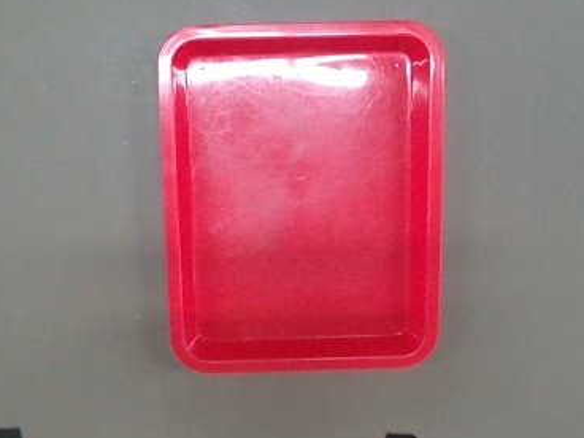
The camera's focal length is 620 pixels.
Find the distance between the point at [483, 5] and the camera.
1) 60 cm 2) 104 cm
1)
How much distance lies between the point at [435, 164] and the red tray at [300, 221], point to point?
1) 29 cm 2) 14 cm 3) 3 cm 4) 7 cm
2)
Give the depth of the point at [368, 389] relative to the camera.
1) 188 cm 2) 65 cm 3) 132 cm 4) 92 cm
2)
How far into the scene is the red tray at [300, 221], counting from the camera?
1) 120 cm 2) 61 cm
2)
